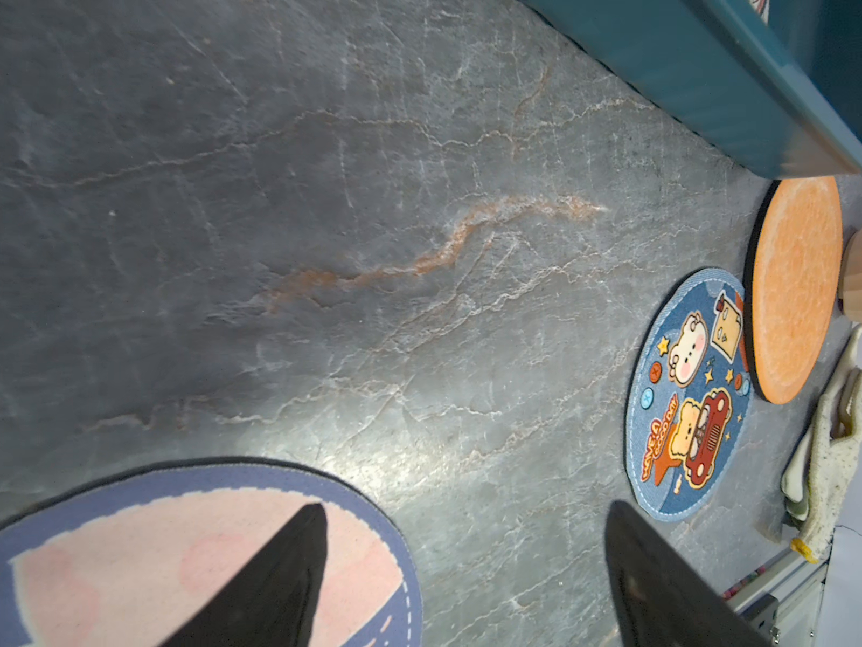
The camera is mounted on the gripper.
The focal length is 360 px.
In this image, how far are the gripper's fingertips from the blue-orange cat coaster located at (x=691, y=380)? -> Close to 24 cm.
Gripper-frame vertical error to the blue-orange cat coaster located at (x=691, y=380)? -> You'd move 7 cm down.
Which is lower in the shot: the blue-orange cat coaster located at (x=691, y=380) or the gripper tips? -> The gripper tips are lower in the shot.
